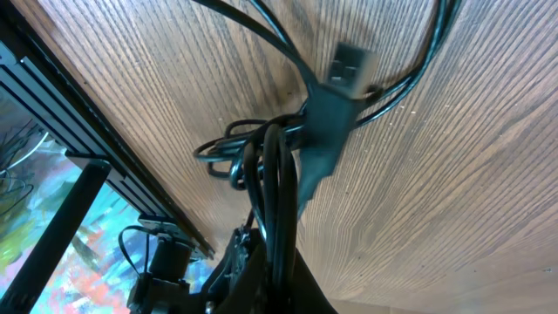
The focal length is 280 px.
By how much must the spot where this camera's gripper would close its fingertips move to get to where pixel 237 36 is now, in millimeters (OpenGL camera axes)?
(-27, 113, -90)

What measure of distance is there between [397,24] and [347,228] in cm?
32.1

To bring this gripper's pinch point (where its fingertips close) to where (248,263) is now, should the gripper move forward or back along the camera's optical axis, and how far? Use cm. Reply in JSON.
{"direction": "back", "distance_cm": 1.9}

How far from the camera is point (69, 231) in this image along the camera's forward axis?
27.9 centimetres

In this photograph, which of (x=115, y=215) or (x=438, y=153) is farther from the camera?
(x=115, y=215)

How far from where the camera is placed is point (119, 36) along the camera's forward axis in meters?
0.198

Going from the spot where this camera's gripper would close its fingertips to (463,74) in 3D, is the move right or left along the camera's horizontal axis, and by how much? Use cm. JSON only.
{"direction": "right", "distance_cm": 12.0}

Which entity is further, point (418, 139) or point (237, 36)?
point (418, 139)

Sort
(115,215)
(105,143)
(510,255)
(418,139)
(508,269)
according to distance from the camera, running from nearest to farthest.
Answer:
1. (418,139)
2. (105,143)
3. (510,255)
4. (508,269)
5. (115,215)

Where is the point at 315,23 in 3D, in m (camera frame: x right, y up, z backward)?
(0.021, 0.081, -0.170)

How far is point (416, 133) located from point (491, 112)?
52 millimetres

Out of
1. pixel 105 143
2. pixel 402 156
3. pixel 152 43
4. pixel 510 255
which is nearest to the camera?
pixel 152 43

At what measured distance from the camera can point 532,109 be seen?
197mm

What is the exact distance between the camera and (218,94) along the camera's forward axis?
232 millimetres

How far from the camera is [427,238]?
16.13 inches

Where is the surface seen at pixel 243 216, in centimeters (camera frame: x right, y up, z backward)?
(-5.7, -9.3, -44.6)

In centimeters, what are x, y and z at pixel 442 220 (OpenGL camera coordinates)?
(20.6, -7.9, -35.6)

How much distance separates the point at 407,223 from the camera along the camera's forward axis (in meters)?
0.379

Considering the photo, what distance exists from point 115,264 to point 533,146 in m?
1.265

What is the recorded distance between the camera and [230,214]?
444 millimetres

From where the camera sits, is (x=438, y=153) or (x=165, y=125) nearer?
(x=438, y=153)

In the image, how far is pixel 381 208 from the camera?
355mm

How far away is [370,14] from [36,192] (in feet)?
5.143

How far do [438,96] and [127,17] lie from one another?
0.219m

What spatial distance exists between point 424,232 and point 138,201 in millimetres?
408

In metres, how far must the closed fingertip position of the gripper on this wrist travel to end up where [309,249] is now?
0.458

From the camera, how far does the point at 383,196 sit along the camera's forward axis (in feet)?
1.080
